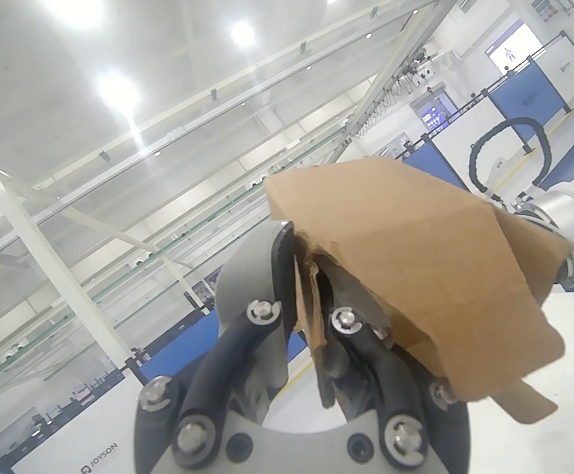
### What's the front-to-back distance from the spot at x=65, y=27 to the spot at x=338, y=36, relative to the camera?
1.86 m

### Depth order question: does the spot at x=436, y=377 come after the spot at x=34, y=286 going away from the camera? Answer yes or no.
No

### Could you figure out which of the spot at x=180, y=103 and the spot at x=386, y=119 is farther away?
The spot at x=386, y=119

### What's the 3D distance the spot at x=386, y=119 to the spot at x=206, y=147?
4.03 m

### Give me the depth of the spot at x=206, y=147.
5.97 m

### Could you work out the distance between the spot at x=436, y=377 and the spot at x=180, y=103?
5.68 m

